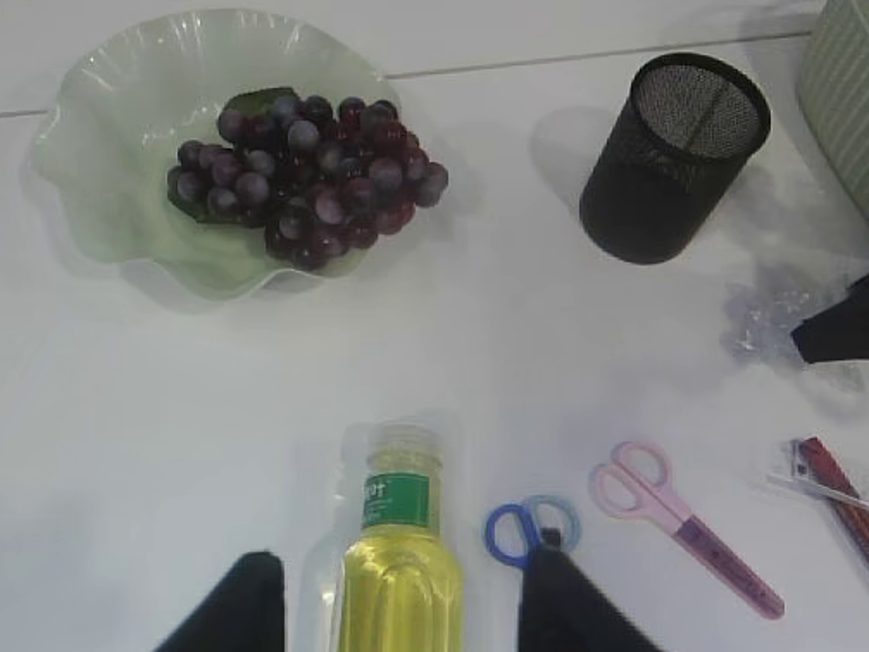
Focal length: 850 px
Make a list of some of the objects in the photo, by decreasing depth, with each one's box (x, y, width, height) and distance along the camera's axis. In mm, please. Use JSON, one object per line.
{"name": "black mesh pen holder", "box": [579, 53, 192, 211], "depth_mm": 548}
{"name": "light green bowl", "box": [33, 9, 365, 289], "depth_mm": 537}
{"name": "dark grape bunch", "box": [167, 95, 281, 176], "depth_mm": 497}
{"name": "pink scissors", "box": [591, 442, 194, 177], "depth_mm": 488}
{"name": "blue scissors", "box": [485, 495, 96, 74], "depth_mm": 477}

